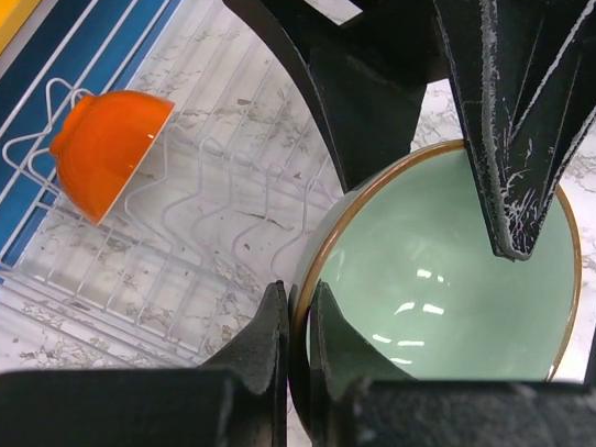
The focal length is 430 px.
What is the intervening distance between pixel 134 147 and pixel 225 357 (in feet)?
0.844

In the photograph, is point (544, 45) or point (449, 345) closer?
point (544, 45)

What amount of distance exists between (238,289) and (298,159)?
13.9 centimetres

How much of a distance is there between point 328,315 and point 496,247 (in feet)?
0.196

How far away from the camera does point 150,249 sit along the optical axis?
15.79 inches

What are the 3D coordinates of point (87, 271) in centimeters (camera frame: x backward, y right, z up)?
(-39.2, -19.1, -4.4)

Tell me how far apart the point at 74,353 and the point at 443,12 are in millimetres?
387

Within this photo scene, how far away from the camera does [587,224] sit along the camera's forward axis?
39.9 centimetres

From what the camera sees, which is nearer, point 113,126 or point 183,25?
point 113,126

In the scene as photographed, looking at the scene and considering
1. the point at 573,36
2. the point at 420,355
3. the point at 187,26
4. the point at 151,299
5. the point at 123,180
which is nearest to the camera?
the point at 573,36

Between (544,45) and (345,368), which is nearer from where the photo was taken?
(345,368)

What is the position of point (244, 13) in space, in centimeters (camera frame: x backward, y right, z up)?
(-17.5, -2.1, 8.4)

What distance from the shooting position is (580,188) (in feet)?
1.347

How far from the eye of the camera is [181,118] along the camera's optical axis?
445mm

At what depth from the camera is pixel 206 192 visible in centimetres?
41.8

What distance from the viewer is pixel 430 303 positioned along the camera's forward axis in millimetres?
177

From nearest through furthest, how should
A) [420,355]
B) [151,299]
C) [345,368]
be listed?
[345,368] → [420,355] → [151,299]

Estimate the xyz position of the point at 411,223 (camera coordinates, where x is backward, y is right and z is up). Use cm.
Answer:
(-16.7, 4.4, 0.0)

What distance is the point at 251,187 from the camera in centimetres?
41.9

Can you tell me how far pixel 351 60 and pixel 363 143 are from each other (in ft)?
0.115

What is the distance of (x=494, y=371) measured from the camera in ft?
0.552

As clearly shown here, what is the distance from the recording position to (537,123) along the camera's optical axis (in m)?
0.129

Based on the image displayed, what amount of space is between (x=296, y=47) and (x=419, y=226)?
8.6cm
